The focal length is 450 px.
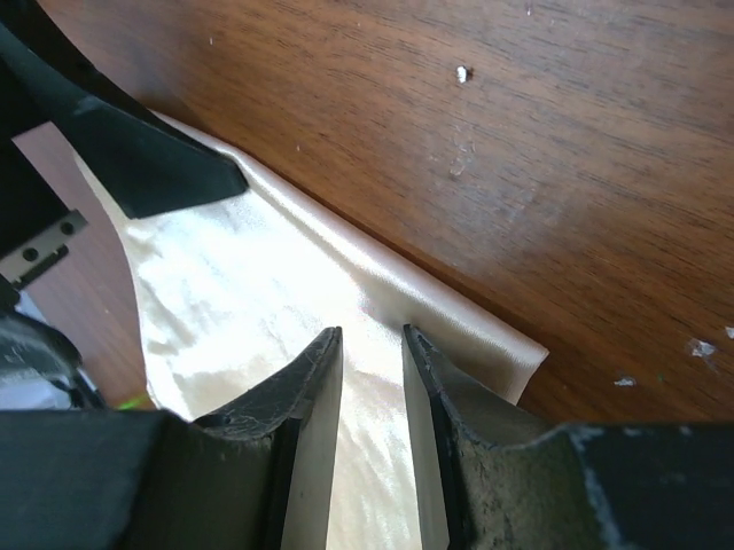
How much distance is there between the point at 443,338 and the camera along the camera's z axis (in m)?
0.138

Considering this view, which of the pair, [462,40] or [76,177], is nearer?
[462,40]

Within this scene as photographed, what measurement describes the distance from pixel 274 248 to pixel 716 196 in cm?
14.7

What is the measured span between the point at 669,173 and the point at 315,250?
0.114m

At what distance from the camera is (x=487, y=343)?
0.415 feet

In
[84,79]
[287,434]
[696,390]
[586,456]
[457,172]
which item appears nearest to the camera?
[586,456]

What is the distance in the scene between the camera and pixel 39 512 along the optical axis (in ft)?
0.097

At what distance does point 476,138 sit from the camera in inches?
4.46

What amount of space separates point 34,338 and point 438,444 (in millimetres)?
103

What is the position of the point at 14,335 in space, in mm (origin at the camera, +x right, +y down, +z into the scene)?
(-89, 13, 110)

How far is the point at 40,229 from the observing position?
0.644ft

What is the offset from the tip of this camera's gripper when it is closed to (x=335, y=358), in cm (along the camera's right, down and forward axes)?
(-1.0, 0.3, -2.5)

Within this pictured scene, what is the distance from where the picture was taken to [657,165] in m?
0.090

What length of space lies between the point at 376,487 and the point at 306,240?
112mm

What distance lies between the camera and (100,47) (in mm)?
231

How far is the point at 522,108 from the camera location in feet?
0.340

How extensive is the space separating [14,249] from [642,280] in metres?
0.226

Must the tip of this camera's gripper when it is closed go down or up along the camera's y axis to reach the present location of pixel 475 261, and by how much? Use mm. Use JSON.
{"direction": "up", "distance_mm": 24}

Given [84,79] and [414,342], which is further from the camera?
[84,79]

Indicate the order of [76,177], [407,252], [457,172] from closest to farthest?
[457,172] → [407,252] → [76,177]

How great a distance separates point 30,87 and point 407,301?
17.5cm

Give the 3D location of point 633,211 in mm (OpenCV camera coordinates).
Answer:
(55, -15, 96)

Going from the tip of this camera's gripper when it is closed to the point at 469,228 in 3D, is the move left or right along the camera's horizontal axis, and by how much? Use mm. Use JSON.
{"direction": "right", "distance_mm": 27}

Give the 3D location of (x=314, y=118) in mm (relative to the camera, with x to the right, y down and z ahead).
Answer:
(-20, -54, 148)

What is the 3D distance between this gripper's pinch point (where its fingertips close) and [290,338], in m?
0.065

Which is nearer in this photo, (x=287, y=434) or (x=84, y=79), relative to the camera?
(x=287, y=434)

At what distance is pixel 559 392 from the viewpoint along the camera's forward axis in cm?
12.3
